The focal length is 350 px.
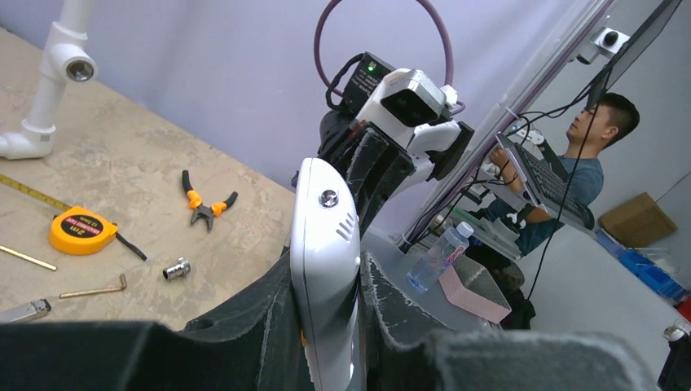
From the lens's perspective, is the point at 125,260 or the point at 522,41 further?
the point at 522,41

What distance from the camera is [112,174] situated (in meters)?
0.529

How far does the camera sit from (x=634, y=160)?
8.532 feet

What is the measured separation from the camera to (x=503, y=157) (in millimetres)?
839

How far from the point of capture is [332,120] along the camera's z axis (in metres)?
0.397

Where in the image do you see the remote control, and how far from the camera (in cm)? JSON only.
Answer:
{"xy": [325, 261], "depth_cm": 9.9}

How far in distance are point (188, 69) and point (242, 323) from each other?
0.818 meters

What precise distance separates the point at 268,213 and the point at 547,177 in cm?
58.0

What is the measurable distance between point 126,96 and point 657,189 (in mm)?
3454

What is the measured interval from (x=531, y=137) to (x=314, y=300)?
81.5 cm

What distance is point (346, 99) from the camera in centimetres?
37.2

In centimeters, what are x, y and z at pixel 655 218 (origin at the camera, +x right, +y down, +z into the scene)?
(222.0, 14.7, 252.1)

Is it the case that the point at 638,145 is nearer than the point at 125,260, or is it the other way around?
the point at 125,260

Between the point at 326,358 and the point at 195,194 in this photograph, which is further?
the point at 195,194

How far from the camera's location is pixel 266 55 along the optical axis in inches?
29.37

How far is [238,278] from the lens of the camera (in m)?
0.511

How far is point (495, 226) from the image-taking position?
143.8 cm

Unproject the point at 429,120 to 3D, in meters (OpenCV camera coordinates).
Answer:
(0.068, -0.068, 0.307)
